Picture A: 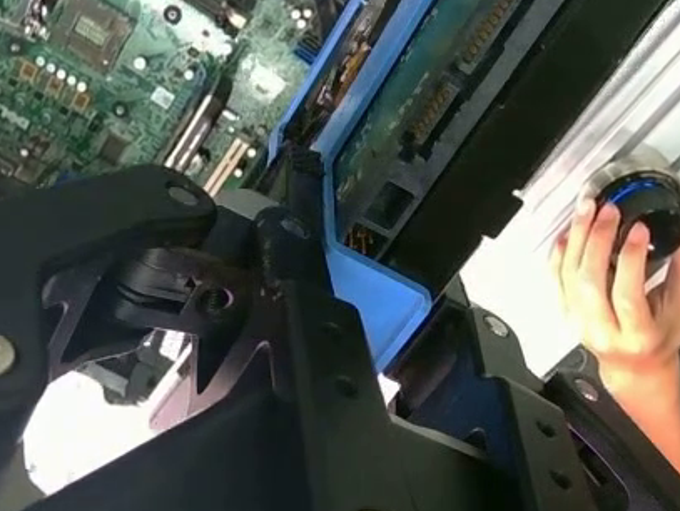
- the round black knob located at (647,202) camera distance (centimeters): 45.0
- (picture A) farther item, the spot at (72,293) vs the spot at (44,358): spot at (72,293)
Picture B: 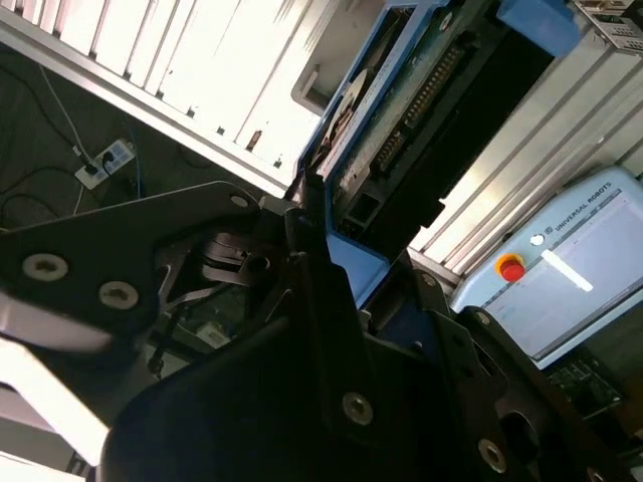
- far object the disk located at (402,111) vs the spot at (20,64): spot at (20,64)
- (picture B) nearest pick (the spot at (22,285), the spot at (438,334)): spot at (22,285)
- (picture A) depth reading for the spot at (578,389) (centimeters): 11.9
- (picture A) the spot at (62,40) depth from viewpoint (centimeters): 41.1
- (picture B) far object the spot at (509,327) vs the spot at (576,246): spot at (509,327)
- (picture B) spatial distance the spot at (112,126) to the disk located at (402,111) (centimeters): 144.6
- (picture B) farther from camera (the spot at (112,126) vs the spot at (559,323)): spot at (112,126)
